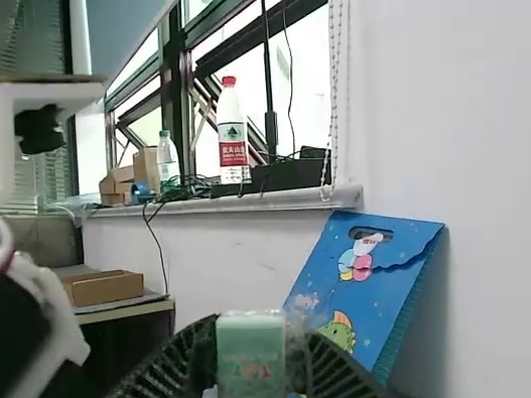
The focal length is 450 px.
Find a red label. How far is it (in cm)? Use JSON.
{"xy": [231, 151], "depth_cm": 96.3}
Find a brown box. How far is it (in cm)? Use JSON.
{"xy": [144, 160], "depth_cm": 142.8}
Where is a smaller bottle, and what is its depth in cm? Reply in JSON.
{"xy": [166, 150], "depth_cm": 140.2}
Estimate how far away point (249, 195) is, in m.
0.808
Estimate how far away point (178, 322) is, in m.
1.206
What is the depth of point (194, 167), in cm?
154.4
